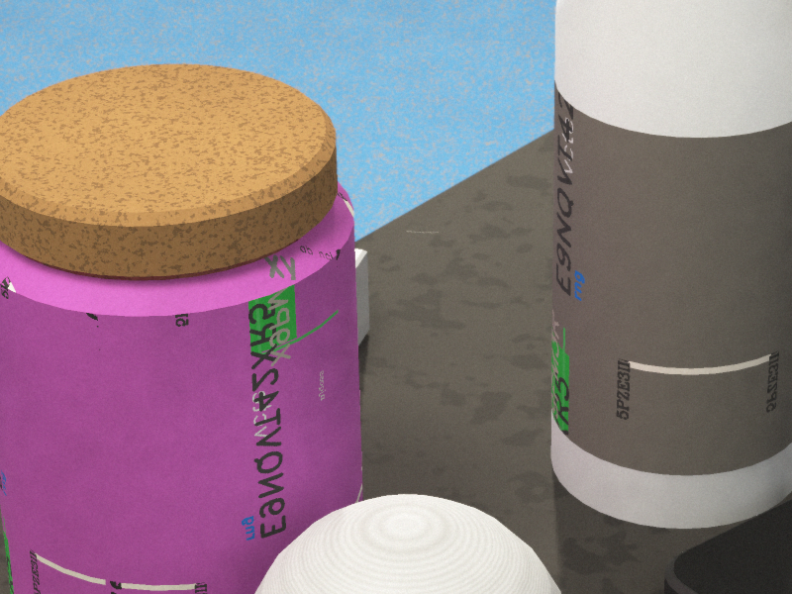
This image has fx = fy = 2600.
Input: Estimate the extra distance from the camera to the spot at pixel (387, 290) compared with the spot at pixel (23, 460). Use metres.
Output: about 0.181 m
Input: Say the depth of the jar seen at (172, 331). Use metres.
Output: about 0.505 m
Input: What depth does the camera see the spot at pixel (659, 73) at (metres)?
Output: about 0.557 m
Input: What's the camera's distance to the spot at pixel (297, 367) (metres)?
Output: about 0.522 m
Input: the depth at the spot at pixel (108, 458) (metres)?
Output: about 0.521 m
